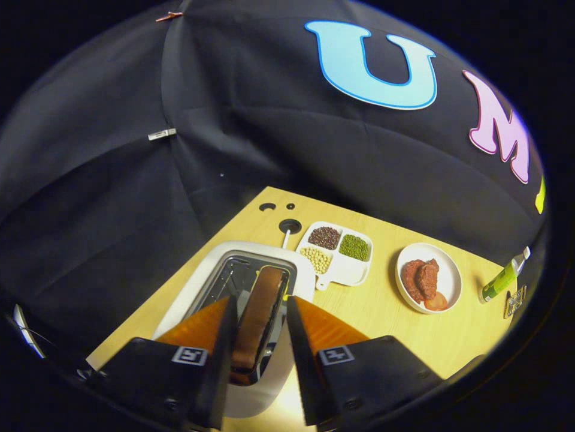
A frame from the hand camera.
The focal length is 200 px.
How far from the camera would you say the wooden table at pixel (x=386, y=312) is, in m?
0.29 m from the camera.
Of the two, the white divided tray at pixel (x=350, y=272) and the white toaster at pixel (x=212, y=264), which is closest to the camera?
The white toaster sits closer.
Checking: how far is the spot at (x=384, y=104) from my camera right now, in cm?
It's about 35 cm away.
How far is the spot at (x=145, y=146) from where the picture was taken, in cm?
It's roughly 48 cm from the lens.
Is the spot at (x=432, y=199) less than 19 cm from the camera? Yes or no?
no
